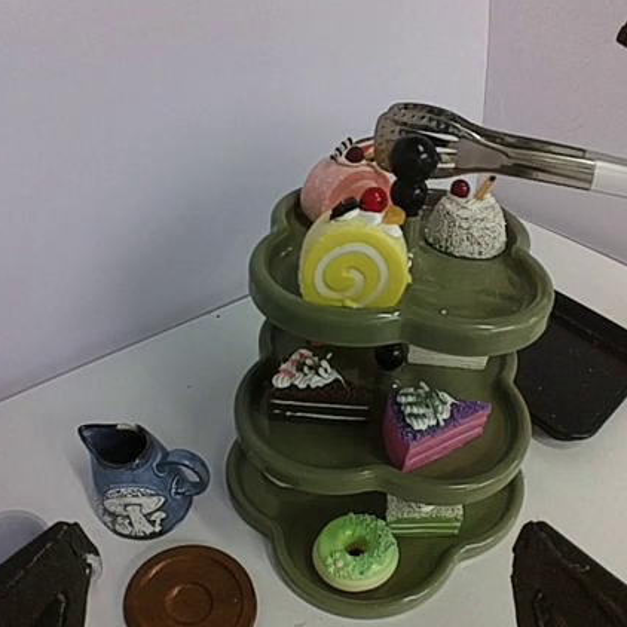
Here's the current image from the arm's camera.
Operator: Pulled directly away from the camera, would the yellow roll lead the way ahead of the green donut? Format: JSON
Robot: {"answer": "no"}
Operator: If someone pokes the left side of the chocolate slice at (315, 387) from the camera's perspective, does it slide closer or farther with respect to the purple slice at (433, 422)? Format: JSON
Robot: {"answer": "closer"}
Operator: Measuring distance in pixels from the image's bottom edge, which of the green donut or the yellow roll is closer? Format: JSON
Robot: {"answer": "the green donut"}
Operator: Pulled directly away from the camera, would the green donut lead the way ahead of the yellow roll? Format: JSON
Robot: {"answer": "yes"}
